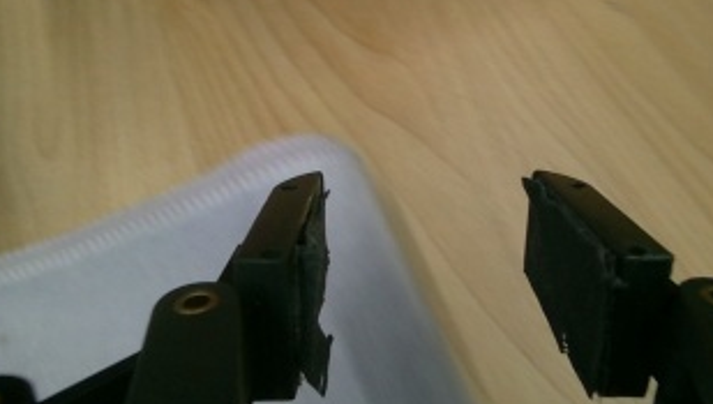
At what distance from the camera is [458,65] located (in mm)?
193

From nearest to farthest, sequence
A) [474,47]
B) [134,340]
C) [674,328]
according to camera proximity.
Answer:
[674,328] < [134,340] < [474,47]

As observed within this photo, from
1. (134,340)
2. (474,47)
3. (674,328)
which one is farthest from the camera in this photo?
(474,47)

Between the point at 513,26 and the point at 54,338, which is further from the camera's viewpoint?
the point at 513,26

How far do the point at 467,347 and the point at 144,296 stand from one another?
0.100m

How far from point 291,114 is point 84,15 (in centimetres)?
10.1

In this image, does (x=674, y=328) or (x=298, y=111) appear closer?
(x=674, y=328)

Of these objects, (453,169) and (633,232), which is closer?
(633,232)

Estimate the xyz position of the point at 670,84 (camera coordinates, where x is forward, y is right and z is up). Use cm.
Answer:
(18.6, 12.3, 4.6)

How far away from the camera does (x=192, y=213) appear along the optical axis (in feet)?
0.561

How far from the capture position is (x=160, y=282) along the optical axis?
0.162m

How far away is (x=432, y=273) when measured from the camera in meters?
0.161

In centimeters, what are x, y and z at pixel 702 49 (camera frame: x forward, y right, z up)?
(19.2, 14.1, 6.2)

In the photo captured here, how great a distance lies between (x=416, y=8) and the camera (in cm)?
20.5

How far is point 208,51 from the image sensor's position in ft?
0.653

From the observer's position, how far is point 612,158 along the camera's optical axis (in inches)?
6.87

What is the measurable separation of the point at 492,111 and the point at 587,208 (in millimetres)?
109

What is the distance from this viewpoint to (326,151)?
0.178 m

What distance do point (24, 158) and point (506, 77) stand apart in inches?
7.03

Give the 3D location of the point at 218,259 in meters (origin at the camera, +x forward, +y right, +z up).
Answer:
(0.164, -0.044, -0.018)

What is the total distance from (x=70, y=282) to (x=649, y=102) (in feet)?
0.696

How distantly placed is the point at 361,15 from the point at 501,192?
0.311 feet

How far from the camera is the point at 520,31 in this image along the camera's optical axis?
0.199 m
